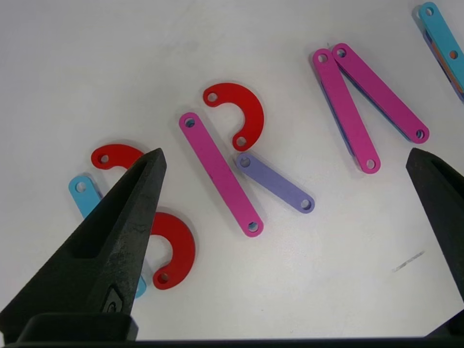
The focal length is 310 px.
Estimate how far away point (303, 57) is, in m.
0.310
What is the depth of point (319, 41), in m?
0.312
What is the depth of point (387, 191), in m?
0.313
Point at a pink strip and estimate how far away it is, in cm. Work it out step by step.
Position in the image: (193, 128)
Edge pixels: (184, 114), (257, 234)
Apparent size = sqrt((257 - 184)^2 + (234 - 114)^2) = 140 px
Physical size: about 13.1 cm
Depth = focal length * physical size / apparent size = 310 * 13.1 / 140 = 29.0 cm
